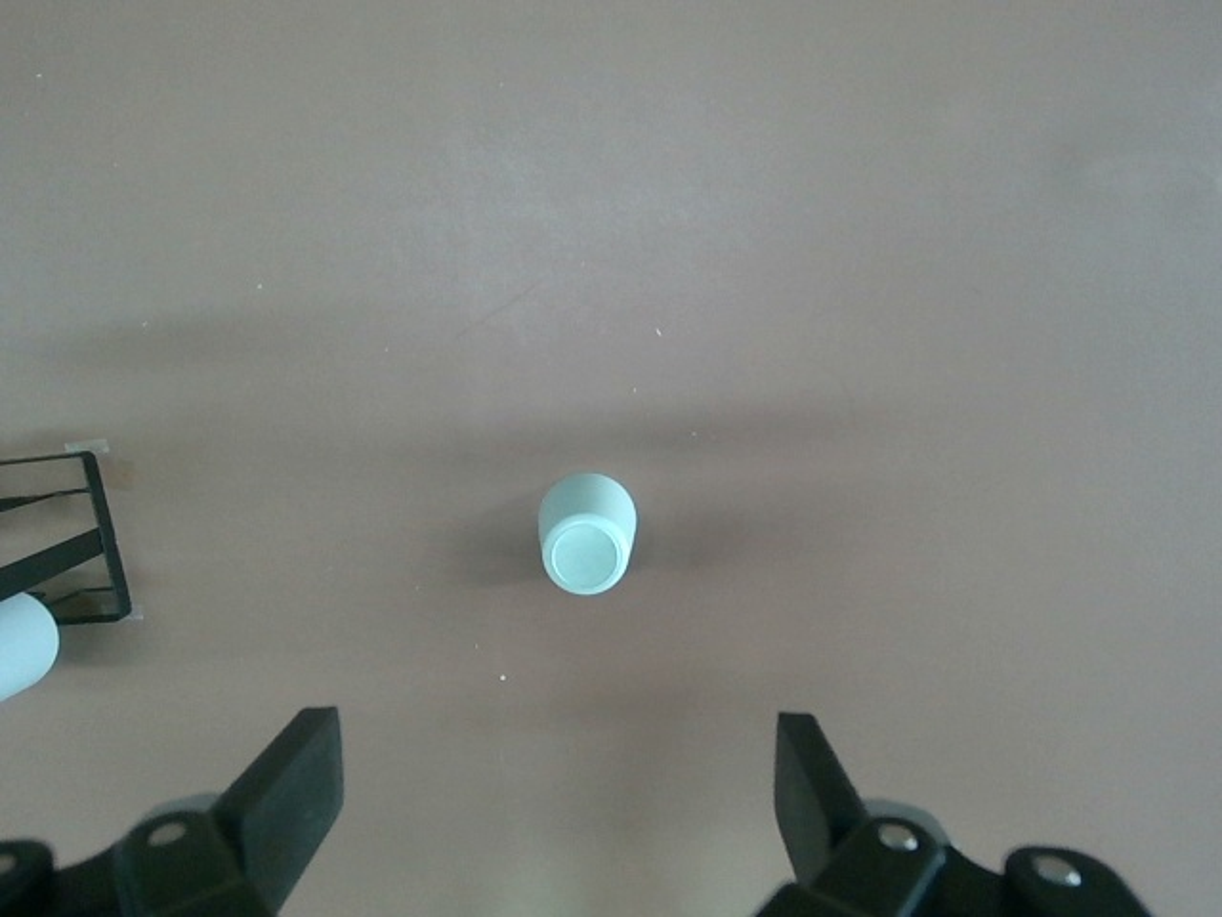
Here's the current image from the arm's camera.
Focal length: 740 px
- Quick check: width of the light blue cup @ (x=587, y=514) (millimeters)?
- 63 mm.
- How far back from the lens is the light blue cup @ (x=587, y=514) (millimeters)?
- 488 mm.
